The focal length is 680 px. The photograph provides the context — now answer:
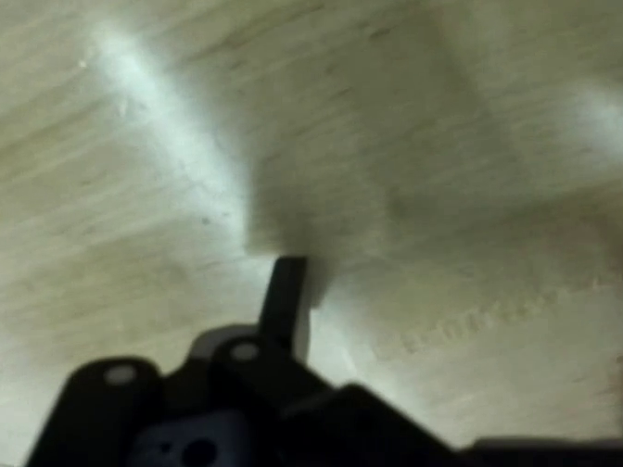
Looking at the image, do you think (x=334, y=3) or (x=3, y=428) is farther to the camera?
(x=3, y=428)

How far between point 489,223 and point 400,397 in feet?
0.167

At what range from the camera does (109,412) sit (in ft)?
0.331

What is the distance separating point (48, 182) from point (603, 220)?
12.8 cm

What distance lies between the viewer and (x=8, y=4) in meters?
0.152

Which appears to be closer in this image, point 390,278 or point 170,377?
point 170,377

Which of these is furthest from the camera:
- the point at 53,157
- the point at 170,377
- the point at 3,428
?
the point at 3,428

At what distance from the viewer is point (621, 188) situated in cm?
14.5

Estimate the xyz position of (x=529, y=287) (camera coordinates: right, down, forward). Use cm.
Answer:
(5.1, 1.3, 15.7)

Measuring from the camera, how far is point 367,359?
0.169 meters

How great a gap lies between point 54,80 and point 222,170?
0.042 metres

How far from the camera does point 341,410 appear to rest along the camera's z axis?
92 mm

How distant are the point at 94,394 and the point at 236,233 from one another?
0.064 m

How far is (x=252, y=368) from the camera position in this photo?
0.365ft

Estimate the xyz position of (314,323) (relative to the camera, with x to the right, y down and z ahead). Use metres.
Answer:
(0.001, 0.022, 0.168)

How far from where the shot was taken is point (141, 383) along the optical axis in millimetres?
107

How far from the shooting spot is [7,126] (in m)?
0.162

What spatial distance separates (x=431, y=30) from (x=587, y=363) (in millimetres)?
88

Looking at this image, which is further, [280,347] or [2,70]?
[2,70]

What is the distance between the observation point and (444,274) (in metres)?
0.158

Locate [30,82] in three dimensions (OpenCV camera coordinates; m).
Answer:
(-0.063, -0.034, 0.157)

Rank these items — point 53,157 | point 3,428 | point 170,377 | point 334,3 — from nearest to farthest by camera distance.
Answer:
point 170,377, point 334,3, point 53,157, point 3,428

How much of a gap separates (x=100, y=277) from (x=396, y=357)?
75 millimetres
